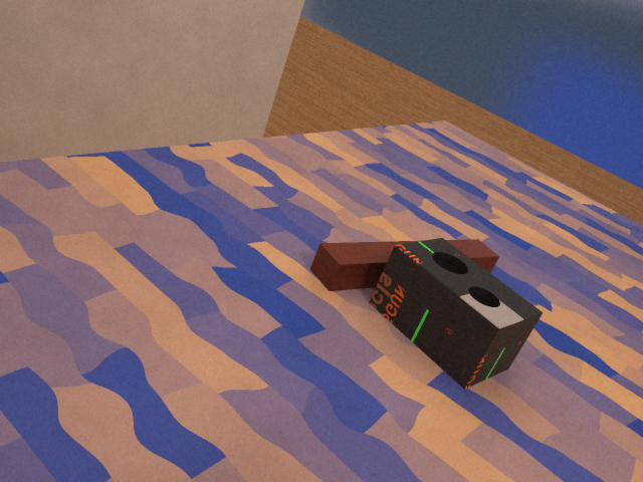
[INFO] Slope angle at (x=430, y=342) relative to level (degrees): 90°
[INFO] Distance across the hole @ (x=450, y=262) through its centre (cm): 2.1 cm
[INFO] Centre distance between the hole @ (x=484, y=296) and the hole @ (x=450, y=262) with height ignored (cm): 3.0 cm
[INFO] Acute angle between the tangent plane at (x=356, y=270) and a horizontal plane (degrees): 90°
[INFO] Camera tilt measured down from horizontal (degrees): 27°
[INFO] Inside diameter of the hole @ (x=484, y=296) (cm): 1.7 cm
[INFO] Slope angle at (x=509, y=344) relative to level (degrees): 90°
